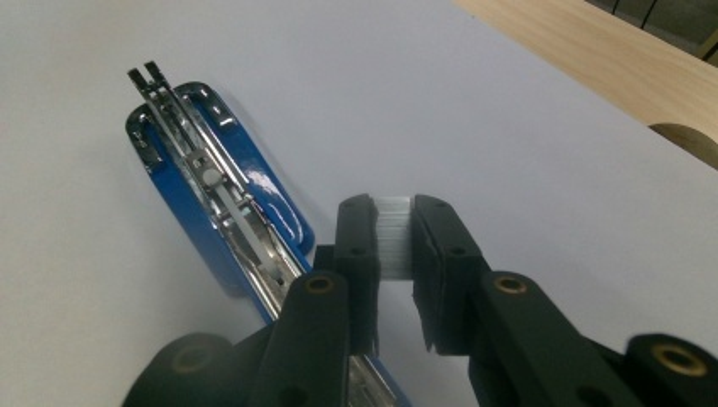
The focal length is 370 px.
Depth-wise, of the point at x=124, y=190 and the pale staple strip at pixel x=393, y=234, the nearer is the pale staple strip at pixel x=393, y=234.
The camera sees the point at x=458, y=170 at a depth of 7.7 in.
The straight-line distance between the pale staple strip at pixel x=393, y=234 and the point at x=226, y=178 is 3.6 in.
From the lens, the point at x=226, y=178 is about 6.5 in away.
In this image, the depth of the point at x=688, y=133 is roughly 8.7 in.
